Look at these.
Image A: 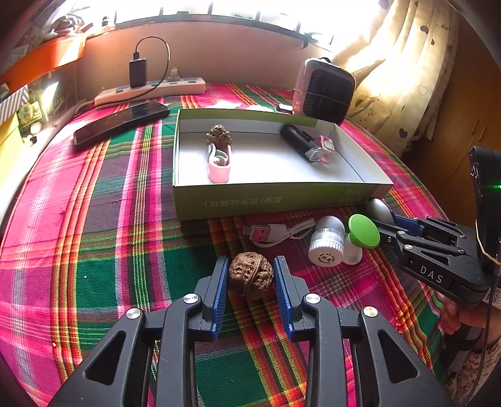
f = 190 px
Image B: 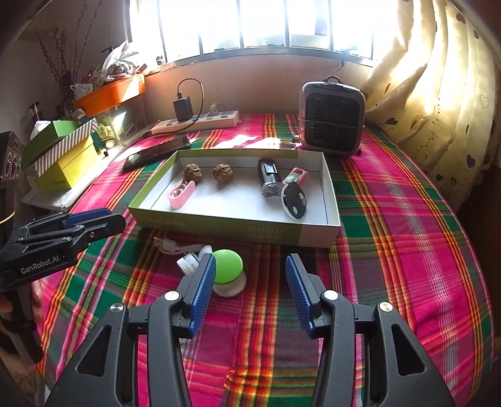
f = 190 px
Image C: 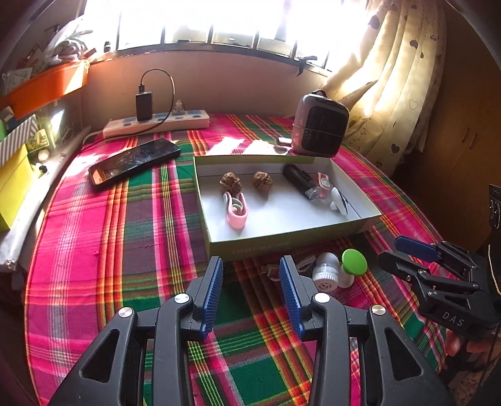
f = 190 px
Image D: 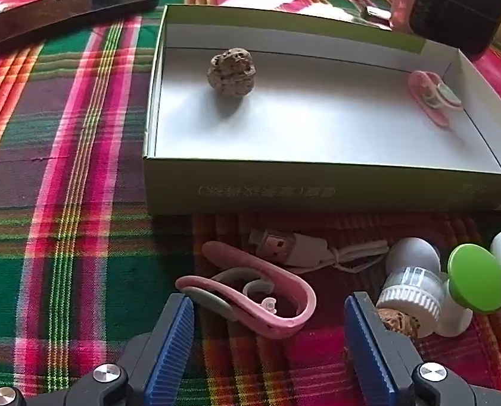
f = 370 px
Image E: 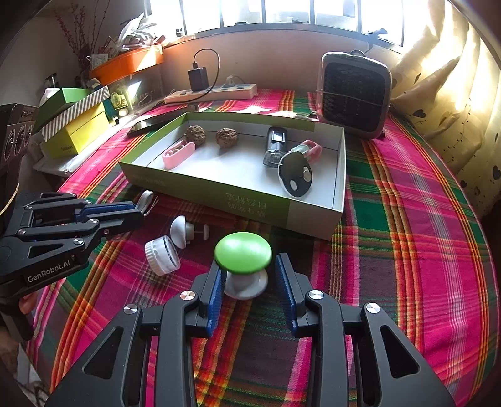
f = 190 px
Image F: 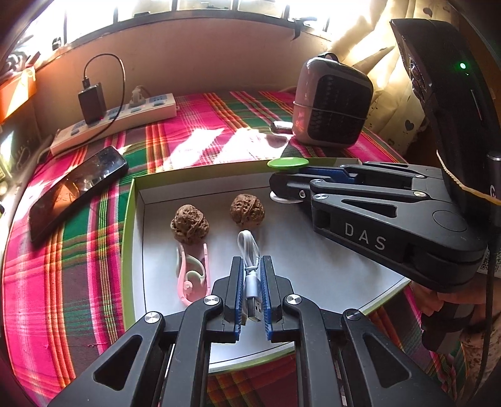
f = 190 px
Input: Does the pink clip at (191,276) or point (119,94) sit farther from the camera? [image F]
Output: Point (119,94)
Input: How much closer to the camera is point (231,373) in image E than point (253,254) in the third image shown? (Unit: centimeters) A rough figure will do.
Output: 10 cm
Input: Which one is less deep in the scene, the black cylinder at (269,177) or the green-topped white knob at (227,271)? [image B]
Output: The green-topped white knob
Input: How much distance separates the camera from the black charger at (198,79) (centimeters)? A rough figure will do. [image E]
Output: 41 cm
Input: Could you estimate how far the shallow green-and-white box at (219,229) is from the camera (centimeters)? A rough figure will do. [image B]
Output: 20 cm
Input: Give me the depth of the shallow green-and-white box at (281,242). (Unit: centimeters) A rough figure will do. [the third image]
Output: 19 cm
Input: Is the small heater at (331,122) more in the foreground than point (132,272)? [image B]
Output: No
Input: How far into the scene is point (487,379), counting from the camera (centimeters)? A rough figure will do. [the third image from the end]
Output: 13 cm
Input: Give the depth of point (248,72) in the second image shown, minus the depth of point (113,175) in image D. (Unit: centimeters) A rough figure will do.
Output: 32 cm
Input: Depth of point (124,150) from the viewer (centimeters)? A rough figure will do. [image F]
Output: 22 cm
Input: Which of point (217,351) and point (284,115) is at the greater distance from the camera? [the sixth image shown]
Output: Point (284,115)
